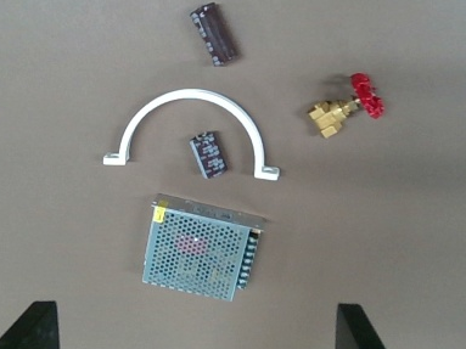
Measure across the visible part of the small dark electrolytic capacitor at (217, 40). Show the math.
Actual size ≈ 6.2 cm
Opposite edges: (201, 6), (228, 61)
Size in pixels = √((228 - 201)² + (61 - 6)²) = 61 px
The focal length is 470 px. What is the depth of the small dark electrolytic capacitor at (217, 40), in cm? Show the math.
Distance from the camera = focal length · actual size / size in pixels = 470 · 6.2 / 61 = 47.8 cm
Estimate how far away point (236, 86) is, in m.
0.526
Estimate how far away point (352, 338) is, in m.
0.129
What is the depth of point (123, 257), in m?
0.589
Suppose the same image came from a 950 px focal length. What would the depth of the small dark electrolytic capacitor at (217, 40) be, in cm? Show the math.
Distance from the camera = focal length · actual size / size in pixels = 950 · 6.2 / 61 = 96.6 cm
